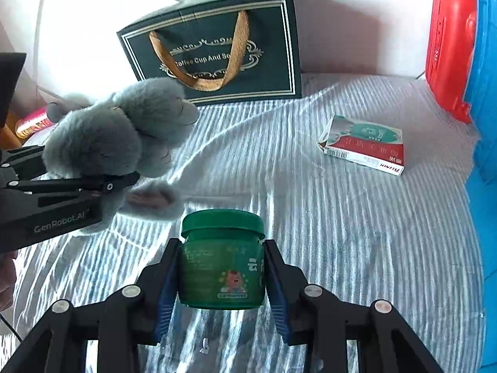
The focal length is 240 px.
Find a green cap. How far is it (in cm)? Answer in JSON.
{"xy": [212, 218], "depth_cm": 10.7}
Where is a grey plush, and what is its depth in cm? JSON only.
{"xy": [131, 129], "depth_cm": 15.1}
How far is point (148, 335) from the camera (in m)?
0.062
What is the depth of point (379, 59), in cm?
36.9
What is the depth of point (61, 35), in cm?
42.4
